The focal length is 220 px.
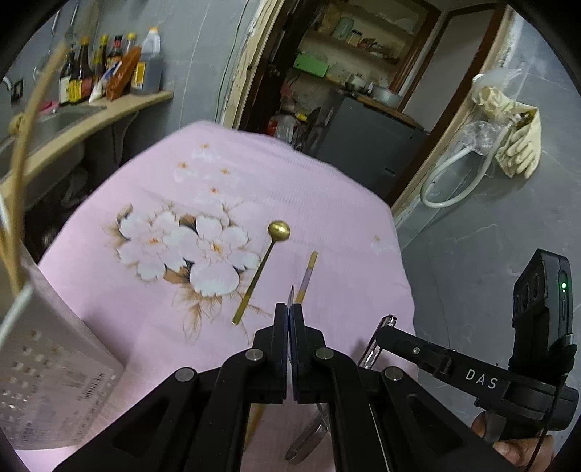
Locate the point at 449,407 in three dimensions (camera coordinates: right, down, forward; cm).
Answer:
(44.0, 41.6, 37.1)

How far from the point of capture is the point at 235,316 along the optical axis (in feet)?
0.657

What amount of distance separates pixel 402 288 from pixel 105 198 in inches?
17.43

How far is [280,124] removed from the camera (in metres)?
1.409

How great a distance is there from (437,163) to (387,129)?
389 millimetres

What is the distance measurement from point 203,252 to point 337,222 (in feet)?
0.687

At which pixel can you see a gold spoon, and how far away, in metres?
(279,230), 0.276 metres

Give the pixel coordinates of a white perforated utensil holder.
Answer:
(47, 381)

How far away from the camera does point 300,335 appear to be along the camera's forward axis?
9.2 cm

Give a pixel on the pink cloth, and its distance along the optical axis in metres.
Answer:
[327, 218], 0.339 metres

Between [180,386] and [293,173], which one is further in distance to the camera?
[293,173]

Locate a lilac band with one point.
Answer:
[307, 276]

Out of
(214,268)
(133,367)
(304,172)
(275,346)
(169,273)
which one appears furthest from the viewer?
(304,172)

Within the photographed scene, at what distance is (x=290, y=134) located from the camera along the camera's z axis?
1440mm

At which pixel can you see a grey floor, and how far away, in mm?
(472, 236), 515 mm

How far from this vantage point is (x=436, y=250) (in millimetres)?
678

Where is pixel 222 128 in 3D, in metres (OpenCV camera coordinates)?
(-0.132, -0.255, 0.392)

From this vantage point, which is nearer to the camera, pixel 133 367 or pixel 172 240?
pixel 133 367

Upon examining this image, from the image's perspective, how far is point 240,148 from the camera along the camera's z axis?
363 millimetres

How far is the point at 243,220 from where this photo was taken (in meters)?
0.278

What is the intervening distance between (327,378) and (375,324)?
203mm

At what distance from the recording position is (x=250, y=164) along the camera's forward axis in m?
0.346
